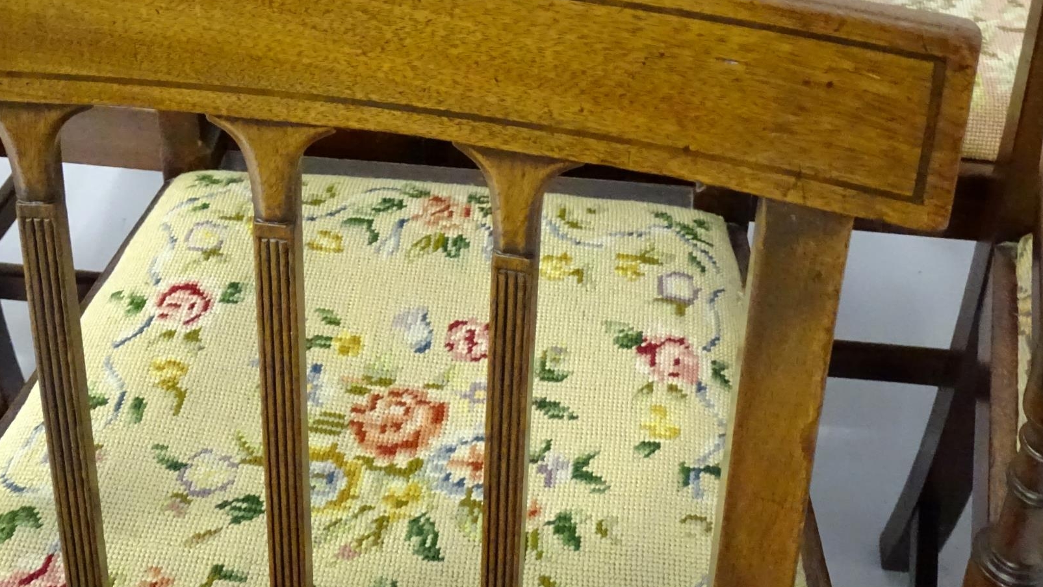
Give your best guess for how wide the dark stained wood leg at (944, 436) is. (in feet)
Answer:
about 0.1 ft
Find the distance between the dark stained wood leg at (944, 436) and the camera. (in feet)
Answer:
about 4.5 ft
